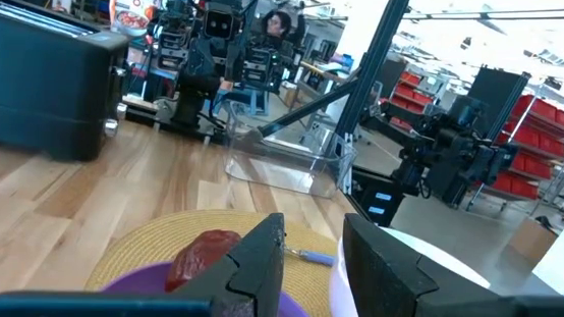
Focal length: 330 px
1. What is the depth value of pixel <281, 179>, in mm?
661
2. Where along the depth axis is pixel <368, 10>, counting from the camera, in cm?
431.1
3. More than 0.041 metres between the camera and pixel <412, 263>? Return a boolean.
True
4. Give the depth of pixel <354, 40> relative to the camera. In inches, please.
174.2
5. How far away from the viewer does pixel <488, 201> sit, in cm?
421.0
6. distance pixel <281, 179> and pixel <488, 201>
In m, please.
4.486
